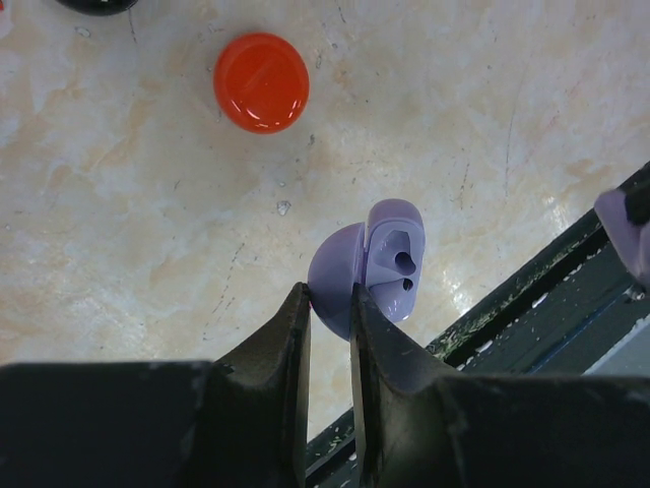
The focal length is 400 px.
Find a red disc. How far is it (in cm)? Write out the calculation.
Location: (260, 71)
Endpoints: (226, 47), (296, 118)
Size in pixels = √((296 - 226)² + (118 - 47)²) = 100 px
True size ≈ 4.7 cm
Distance from the camera = focal length · true size / size in pixels = 400 · 4.7 / 100 = 18.8 cm
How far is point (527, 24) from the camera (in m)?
0.259
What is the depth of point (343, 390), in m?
0.303
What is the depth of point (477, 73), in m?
0.258
